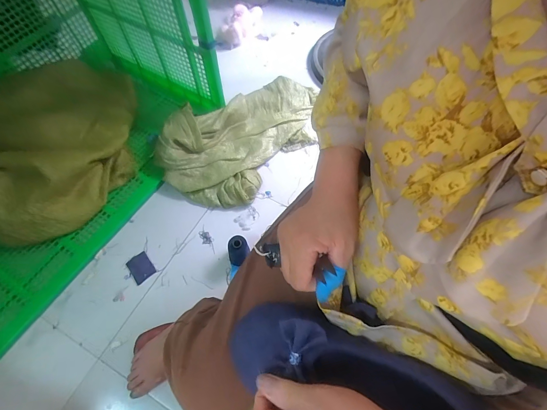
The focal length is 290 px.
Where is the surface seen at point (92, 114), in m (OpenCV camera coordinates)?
(-0.627, -0.315, 0.990)

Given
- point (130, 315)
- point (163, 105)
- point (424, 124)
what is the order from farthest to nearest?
point (163, 105), point (130, 315), point (424, 124)

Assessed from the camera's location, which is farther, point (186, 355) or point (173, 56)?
point (173, 56)

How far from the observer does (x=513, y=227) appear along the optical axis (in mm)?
154

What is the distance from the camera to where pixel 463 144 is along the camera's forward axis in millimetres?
186

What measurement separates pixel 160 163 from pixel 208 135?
18.6 cm

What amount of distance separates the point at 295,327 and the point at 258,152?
750 millimetres

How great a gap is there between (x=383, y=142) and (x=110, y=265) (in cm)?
85.5

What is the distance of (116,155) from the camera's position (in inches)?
35.13

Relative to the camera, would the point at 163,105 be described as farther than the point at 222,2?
No

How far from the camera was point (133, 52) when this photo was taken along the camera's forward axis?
1.048m

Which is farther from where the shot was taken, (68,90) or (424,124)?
(68,90)

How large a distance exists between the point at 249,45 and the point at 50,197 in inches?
39.18

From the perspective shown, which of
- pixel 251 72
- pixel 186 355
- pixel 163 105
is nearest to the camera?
pixel 186 355

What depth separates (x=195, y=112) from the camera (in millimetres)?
1110

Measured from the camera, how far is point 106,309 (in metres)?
0.775

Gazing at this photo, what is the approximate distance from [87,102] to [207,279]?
729 mm

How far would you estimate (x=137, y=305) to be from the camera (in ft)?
2.549

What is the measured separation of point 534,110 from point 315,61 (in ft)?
3.899

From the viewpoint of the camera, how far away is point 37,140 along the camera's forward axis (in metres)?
0.786

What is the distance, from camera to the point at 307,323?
282 mm

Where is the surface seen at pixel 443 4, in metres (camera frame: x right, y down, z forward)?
(0.107, -0.127, 0.180)

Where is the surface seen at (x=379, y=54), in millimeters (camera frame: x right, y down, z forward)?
(76, -108, 205)
